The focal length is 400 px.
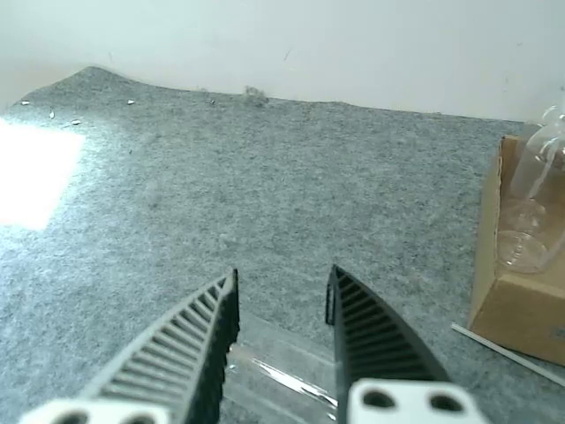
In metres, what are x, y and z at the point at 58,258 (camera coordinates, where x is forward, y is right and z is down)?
(0.350, -0.195, 0.038)

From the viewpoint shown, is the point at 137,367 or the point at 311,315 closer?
the point at 137,367

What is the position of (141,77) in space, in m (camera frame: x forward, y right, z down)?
(0.668, -0.234, -0.231)

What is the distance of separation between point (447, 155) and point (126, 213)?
1.153 feet

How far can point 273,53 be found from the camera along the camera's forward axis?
571 millimetres

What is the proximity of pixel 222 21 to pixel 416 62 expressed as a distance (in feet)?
0.901

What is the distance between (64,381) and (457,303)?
0.931 ft

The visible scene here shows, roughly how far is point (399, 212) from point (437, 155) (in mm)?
116

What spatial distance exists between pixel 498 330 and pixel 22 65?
864 mm

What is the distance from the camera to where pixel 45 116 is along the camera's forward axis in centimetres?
54.4

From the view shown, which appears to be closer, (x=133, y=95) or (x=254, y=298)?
(x=254, y=298)

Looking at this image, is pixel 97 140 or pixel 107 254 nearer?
pixel 107 254

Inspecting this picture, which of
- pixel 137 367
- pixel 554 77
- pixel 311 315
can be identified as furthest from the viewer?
pixel 554 77

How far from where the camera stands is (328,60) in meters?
0.552

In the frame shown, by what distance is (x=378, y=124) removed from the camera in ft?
1.664

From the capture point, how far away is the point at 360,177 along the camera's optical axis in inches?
16.67

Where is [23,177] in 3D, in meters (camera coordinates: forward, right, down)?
(0.440, -0.285, -0.041)

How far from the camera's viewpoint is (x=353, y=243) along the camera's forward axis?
350 millimetres

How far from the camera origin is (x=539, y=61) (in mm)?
464

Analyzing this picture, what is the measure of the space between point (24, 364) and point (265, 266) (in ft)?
0.605

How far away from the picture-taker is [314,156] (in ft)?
1.484

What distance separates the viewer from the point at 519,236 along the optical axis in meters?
0.323

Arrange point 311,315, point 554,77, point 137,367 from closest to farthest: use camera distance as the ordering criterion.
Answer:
1. point 137,367
2. point 311,315
3. point 554,77
